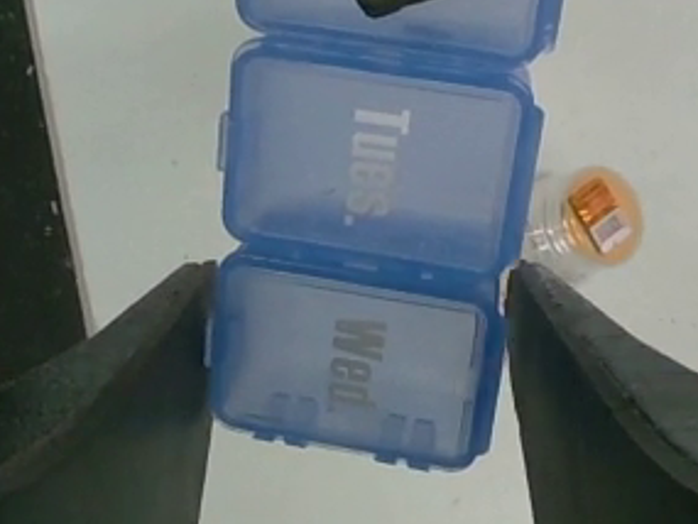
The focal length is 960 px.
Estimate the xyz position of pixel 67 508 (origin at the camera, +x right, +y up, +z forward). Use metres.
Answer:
(-0.022, -0.019, 0.079)

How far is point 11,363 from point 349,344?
0.264 meters

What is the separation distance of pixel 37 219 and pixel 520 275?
27.7cm

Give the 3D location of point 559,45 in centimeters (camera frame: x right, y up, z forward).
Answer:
(11.0, 11.3, 48.8)

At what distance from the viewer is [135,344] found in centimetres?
10.6

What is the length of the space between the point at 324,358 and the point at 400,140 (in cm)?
3.2

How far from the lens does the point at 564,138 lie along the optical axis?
0.480 meters

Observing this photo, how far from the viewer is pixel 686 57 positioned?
52.5 centimetres

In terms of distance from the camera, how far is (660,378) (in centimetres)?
9.5

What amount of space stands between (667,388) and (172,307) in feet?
0.195

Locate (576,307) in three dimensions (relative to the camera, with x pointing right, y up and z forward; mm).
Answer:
(28, -5, 119)

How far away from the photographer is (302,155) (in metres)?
0.123

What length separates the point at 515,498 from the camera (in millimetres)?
437

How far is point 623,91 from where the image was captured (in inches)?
19.72

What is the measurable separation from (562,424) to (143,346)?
4.7 cm

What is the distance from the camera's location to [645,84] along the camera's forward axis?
0.509 m

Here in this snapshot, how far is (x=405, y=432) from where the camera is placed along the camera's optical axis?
134 millimetres

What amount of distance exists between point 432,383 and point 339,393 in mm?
13
